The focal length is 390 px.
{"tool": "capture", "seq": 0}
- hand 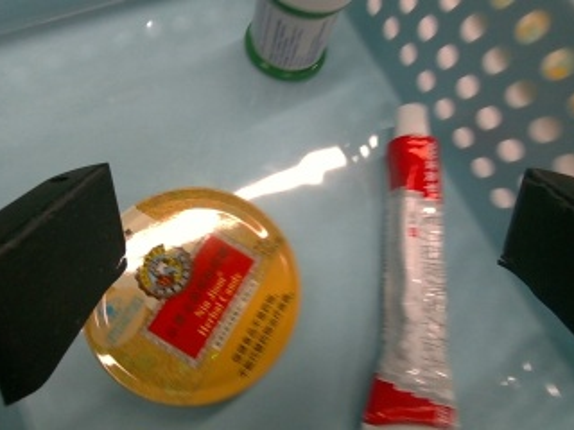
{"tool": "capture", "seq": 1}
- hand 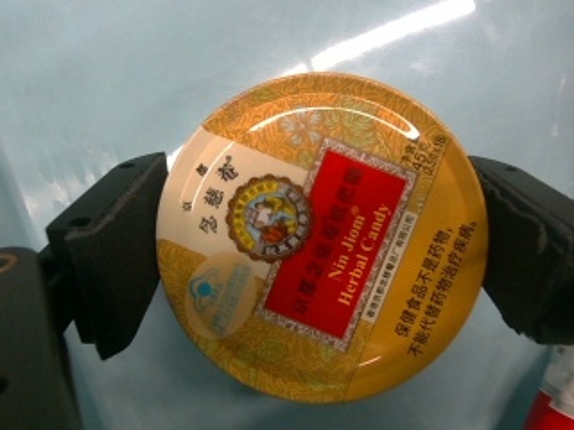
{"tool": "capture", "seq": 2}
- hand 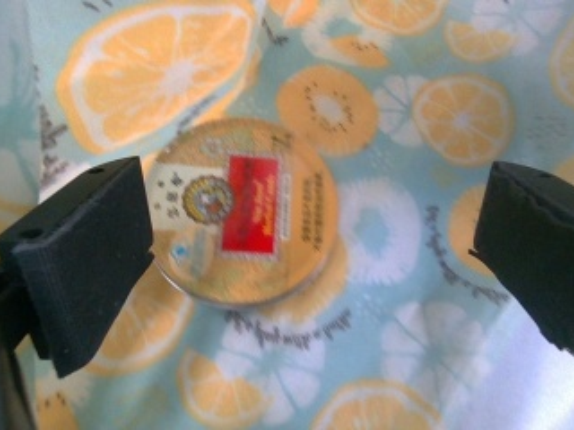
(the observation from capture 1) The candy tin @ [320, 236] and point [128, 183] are 4.1 cm apart.
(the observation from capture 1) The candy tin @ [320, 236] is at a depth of 7.5 cm.
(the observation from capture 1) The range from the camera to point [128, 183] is 8.1 cm.
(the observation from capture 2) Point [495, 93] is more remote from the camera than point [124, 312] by 5.0 cm.
